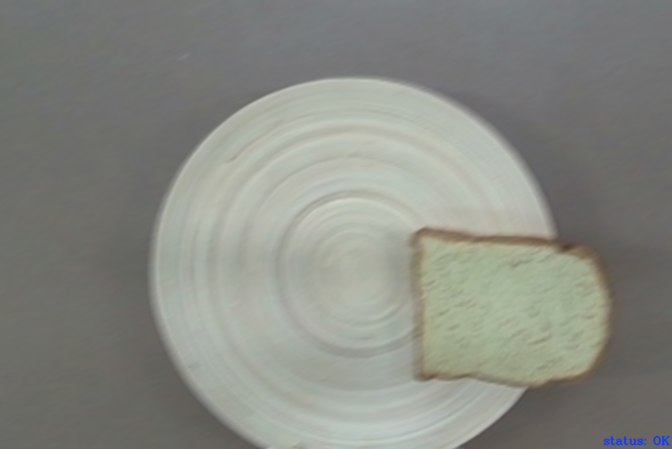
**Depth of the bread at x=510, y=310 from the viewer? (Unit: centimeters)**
53.2

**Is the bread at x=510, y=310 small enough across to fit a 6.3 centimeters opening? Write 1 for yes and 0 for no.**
0

